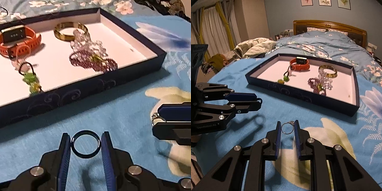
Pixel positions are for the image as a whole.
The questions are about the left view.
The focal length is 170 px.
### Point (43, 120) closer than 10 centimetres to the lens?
no

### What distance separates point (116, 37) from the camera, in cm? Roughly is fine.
31 centimetres

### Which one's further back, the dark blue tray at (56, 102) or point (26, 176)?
the dark blue tray at (56, 102)

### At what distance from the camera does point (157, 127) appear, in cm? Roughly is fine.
14 centimetres

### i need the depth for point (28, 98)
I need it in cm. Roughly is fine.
15 centimetres

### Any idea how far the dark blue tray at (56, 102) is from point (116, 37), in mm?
196 millimetres

